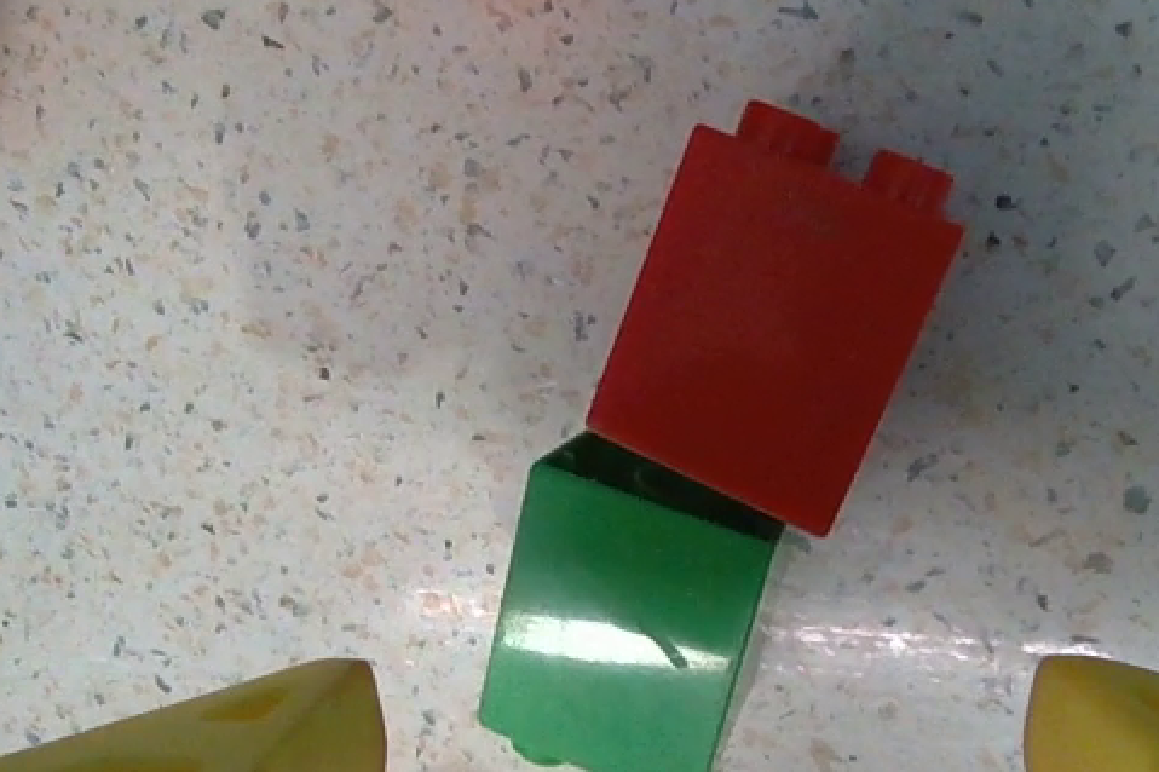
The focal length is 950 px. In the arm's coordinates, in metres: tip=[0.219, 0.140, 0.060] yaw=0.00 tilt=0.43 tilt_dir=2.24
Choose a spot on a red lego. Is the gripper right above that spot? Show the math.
Red lego: pixel (775, 323)
Going straight down, the gripper lands at: (754, 614)
Error right in the image ≈ 0.004 m
Error up in the image ≈ 0.036 m
Image right, in the arm's axes = (cos(yaw), sin(yaw)) = (cos(0.00), sin(0.00)) = (1.000, 0.000)
Image up, in the arm's axes = (-sin(yaw), cos(yaw)) = (0.000, 1.000)
Move = error right × image right + error up × image up = 0.004 × (1.000, 0.000) + 0.036 × (0.000, 1.000) = (0.004, 0.036) m
Target = tip + move = (0.219, 0.140) + (0.004, 0.036) = (0.223, 0.176) m
Length of the move = √(0.004² + 0.036²) = 0.036 m
Lined up (within 0.02 m)? 0.036 ≥ 0.02, so no
